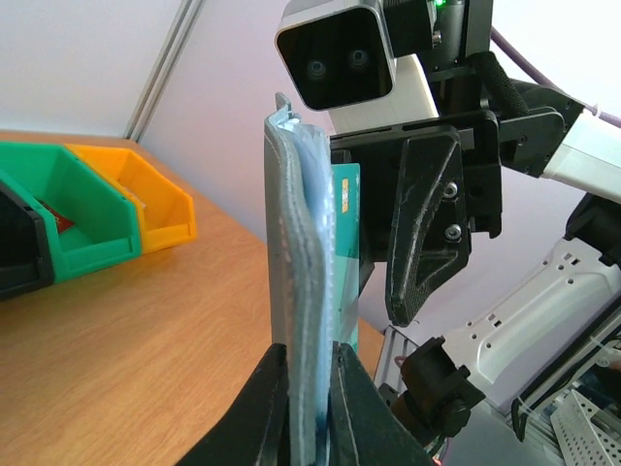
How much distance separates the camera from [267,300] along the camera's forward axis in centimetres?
61.9

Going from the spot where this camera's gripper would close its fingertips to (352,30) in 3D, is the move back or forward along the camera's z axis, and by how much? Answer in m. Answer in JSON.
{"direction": "forward", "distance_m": 0.049}

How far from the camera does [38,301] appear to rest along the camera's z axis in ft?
1.253

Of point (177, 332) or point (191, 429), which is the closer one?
point (191, 429)

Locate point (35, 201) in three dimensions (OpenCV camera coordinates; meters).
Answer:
(-0.274, -0.029, 0.379)

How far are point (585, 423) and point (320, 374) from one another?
0.911m

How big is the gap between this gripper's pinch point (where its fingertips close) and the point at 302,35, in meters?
0.122

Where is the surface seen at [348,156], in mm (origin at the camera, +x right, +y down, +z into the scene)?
(19, -34, 176)

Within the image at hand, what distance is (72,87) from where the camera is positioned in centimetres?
69.0

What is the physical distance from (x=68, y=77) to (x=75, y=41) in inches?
2.58

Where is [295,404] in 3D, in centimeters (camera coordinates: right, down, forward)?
(-0.2, 3.4, 7.3)

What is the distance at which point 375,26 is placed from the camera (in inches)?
5.60

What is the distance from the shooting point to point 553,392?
71.3 centimetres

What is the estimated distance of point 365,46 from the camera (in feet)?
0.488

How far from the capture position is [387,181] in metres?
0.182

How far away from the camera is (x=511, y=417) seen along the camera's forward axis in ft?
2.360

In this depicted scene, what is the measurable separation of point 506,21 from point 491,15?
49.4 centimetres

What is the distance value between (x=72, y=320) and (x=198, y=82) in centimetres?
60.0

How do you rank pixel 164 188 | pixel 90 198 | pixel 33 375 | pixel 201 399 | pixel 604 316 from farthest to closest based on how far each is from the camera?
1. pixel 604 316
2. pixel 164 188
3. pixel 90 198
4. pixel 201 399
5. pixel 33 375

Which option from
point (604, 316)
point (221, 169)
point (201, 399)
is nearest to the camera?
point (201, 399)

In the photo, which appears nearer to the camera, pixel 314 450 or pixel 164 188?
pixel 314 450

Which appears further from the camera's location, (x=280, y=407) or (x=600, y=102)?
(x=600, y=102)

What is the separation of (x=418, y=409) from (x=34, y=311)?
0.431m

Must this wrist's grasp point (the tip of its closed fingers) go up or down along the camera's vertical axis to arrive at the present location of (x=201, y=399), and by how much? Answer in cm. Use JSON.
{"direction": "down", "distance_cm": 14.3}

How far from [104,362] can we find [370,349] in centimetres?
44.5

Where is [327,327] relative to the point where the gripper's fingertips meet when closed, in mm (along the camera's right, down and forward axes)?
(3, -14, -18)

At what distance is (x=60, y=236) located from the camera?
476mm
